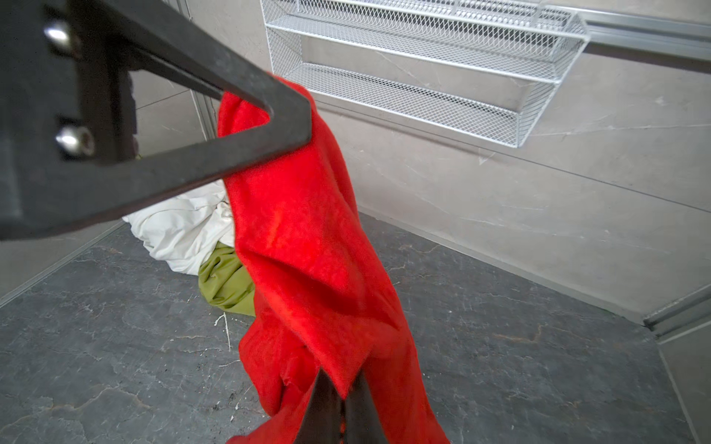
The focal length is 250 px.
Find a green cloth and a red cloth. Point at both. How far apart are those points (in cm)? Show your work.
Green cloth: pixel (226, 282), depth ≈ 45.1 cm
Red cloth: pixel (277, 199), depth ≈ 9.0 cm
Difference across the image ≈ 21.5 cm
Depth difference = 45.1 − 9.0 = 36.1 cm
Straight-line distance = √(difference across the image² + depth difference²) = √(21.5² + 36.1²) = 42.0 cm
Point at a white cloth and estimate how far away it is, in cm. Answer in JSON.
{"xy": [181, 227], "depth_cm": 46.2}
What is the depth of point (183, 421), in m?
0.354
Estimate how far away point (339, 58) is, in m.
0.508
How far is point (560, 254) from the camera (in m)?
0.533
